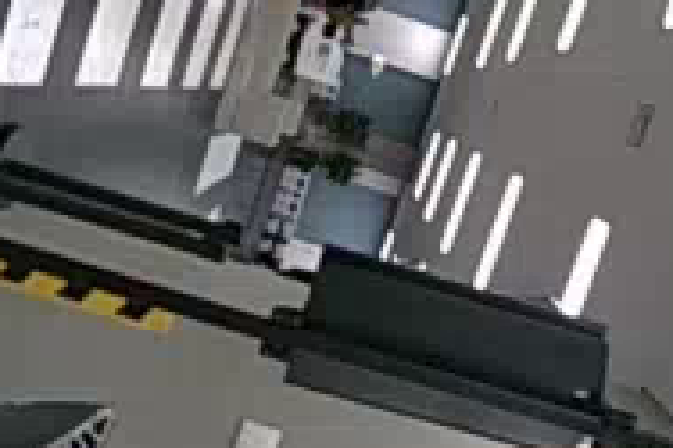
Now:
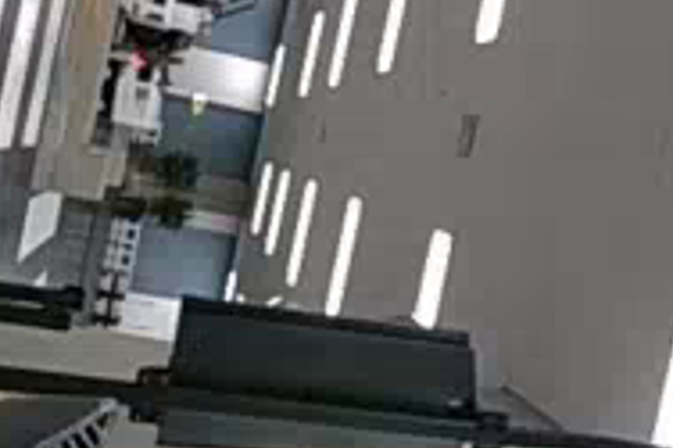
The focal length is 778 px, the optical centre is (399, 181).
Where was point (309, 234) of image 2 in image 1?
[468, 206]
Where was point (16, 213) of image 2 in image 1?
[198, 149]
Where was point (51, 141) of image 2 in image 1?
[237, 86]
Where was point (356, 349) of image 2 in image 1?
[488, 323]
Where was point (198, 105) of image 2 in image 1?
[377, 67]
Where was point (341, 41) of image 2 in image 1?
[524, 15]
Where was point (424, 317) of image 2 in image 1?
[568, 304]
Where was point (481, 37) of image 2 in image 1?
[670, 23]
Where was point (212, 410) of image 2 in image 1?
[338, 358]
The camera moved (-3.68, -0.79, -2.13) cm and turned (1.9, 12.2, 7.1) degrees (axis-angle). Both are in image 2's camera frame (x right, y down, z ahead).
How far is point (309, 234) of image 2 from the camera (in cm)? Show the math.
Same point in image 1: (468, 206)
Lens distortion: small
Corrected for the turn = (468, 206) rotated by (-1.9, -12.2, -7.1) degrees = (306, 234)
Shift in x = 306 - 309 = -3 px, too small to triangulate
Estimated depth ~ 818.9 cm
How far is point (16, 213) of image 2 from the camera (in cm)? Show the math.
Same point in image 1: (198, 149)
Lens distortion: small
Corrected for the turn = (198, 149) rotated by (-1.9, -12.2, -7.1) degrees = (7, 211)
Shift in x = 7 - 16 = -9 px, too small to triangulate
Estimated depth ~ 556.1 cm
